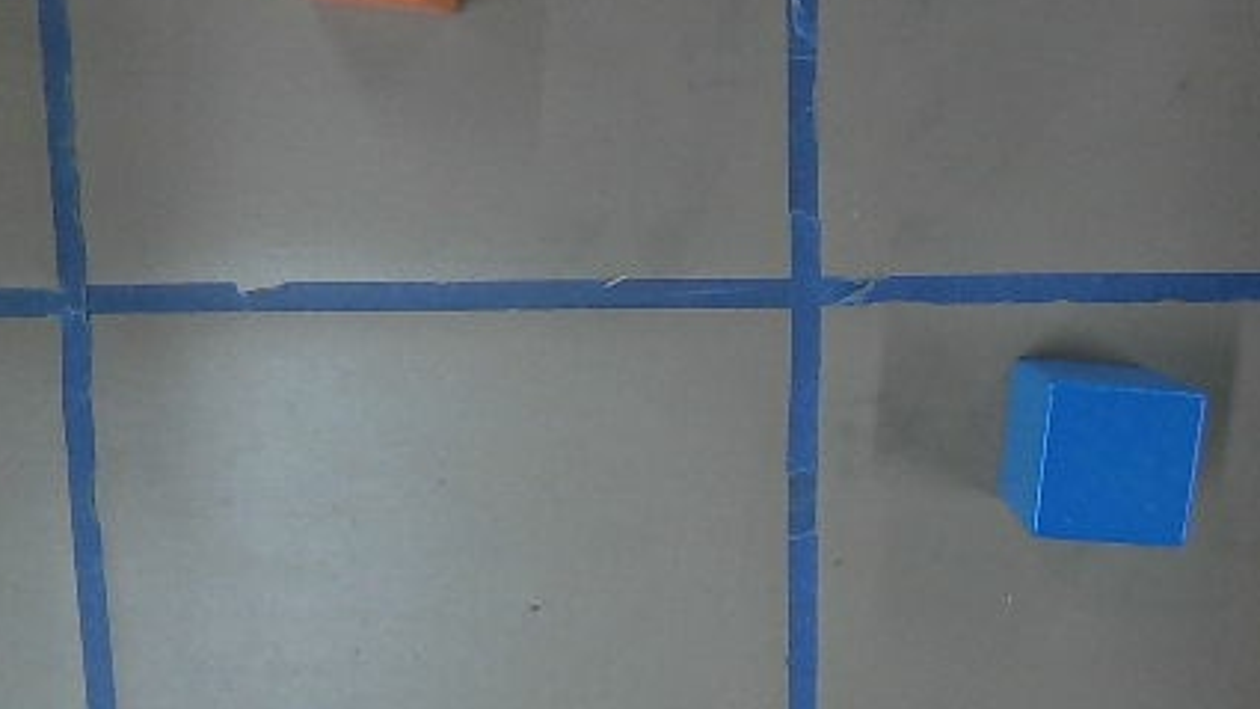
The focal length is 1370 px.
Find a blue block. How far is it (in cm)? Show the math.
Pixel: (1104, 437)
Endpoints: (1007, 445), (1196, 461)
Span in pixels = sqrt((1196 - 1007)**2 + (461 - 445)**2) = 190 px
Physical span ~ 6.0 cm
Depth = focal length * physical span / span in pixels = 1370 * 6.0 / 190 = 43.3 cm
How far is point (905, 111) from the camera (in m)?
0.453
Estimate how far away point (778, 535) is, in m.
0.475
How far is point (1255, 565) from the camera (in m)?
0.479
